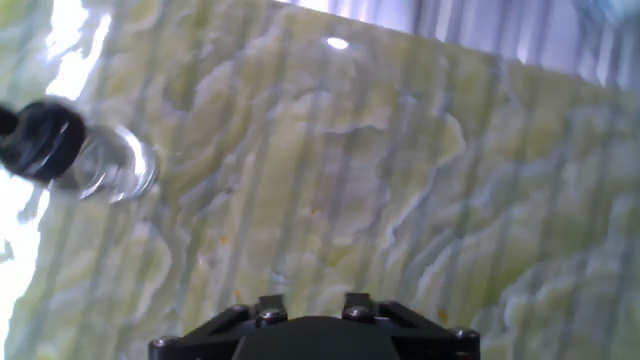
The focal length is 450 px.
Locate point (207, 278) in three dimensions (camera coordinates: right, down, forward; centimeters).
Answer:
(-10.8, 9.6, 42.3)

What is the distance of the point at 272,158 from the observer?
1.404ft

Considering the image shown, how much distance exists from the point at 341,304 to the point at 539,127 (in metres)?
0.253

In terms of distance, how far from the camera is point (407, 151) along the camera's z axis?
43.1 cm

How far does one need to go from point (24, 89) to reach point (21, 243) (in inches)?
5.66

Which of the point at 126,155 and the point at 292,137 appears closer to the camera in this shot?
the point at 126,155

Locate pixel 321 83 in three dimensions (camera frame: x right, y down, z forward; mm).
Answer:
(-2, -88, 430)

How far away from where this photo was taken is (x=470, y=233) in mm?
430

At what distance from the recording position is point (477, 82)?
0.434m

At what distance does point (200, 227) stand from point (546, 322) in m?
0.339

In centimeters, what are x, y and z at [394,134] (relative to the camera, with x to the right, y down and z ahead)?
(6.8, -4.0, 43.1)

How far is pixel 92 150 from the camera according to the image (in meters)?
0.328

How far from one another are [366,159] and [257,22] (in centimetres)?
16.7

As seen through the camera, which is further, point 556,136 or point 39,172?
point 556,136

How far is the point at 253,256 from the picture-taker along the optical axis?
1.395ft

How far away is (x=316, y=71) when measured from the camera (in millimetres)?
431

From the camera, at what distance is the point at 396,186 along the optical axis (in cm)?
43.0

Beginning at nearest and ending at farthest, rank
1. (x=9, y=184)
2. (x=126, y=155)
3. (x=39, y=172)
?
1. (x=39, y=172)
2. (x=126, y=155)
3. (x=9, y=184)

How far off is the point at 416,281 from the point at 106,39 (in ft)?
1.216

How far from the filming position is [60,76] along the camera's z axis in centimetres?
42.5

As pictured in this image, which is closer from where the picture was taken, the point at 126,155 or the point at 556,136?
the point at 126,155

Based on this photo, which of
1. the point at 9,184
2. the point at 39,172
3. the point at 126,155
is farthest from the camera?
the point at 9,184

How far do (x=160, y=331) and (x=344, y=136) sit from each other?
25.0cm
